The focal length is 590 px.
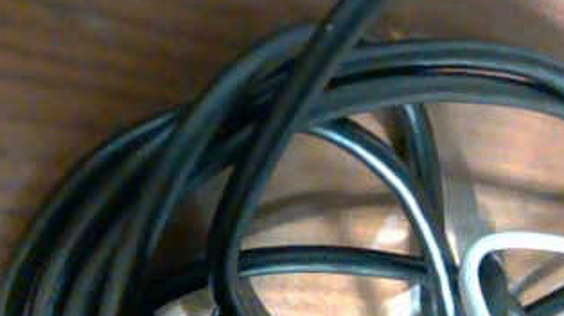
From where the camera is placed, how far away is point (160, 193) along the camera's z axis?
0.254 ft

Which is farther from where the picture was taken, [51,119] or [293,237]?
[293,237]

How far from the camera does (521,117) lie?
115mm

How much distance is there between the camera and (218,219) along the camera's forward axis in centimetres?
8.5

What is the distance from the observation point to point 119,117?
3.11 inches

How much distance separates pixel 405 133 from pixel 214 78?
0.038m

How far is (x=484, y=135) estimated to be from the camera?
0.113 meters

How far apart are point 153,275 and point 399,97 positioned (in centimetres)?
4.7

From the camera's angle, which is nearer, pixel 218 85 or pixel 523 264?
pixel 218 85

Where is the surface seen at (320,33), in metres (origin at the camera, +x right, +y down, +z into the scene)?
(0.005, -0.017, 0.079)

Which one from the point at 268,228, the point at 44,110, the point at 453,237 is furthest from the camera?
the point at 453,237

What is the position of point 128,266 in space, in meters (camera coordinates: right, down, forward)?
(-0.021, 0.015, 0.079)

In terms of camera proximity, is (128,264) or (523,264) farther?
(523,264)

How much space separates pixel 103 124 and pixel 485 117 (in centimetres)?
6.9

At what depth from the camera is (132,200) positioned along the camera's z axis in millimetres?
79

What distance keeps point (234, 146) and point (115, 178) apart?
0.017m

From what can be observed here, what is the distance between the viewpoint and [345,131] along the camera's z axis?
0.090 metres

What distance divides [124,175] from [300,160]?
0.098 feet

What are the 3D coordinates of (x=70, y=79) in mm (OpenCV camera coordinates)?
(-28, -10, 73)

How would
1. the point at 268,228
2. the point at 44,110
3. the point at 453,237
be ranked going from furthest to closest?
the point at 453,237, the point at 268,228, the point at 44,110

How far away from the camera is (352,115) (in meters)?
0.095

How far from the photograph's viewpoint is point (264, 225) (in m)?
0.098
